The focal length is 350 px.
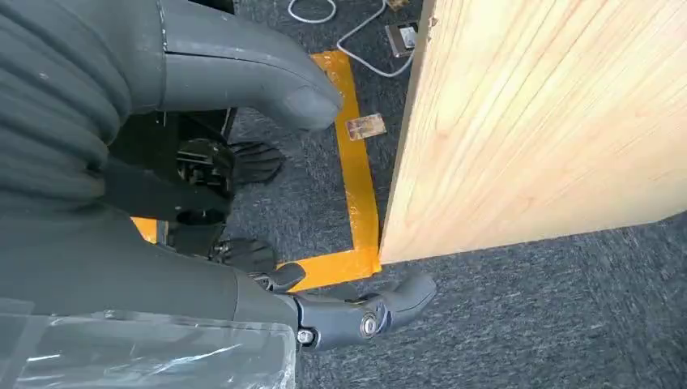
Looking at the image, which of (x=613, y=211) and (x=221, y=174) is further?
(x=613, y=211)

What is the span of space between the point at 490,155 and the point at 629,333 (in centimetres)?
63.4

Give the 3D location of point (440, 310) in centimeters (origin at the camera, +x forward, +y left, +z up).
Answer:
(72.0, -19.8, -23.4)

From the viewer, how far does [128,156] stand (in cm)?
27.8

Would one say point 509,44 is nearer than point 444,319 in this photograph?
Yes

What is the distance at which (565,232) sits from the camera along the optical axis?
2.357 ft

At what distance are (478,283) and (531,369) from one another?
7.23 inches

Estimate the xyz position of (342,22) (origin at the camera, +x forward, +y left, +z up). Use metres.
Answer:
(1.007, 0.005, 0.504)

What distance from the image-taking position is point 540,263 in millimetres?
741

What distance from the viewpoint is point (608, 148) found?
0.359m

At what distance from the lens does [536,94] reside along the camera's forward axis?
0.254 meters

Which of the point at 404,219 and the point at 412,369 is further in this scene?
the point at 412,369

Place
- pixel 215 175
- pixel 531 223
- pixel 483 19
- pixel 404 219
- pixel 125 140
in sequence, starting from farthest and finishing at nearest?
pixel 531 223, pixel 404 219, pixel 215 175, pixel 125 140, pixel 483 19

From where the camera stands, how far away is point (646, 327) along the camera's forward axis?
0.691 metres

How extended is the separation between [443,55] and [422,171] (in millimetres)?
156

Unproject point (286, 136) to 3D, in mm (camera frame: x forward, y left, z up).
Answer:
(883, 145, 152)

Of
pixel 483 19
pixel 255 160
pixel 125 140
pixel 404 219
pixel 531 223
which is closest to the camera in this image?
pixel 483 19

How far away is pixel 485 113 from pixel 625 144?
202 millimetres

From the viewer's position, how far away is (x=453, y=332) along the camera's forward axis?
704mm

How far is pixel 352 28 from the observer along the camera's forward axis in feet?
3.273

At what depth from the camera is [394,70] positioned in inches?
37.19

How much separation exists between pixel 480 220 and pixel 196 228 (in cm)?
40.6

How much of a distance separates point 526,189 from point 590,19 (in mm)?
275
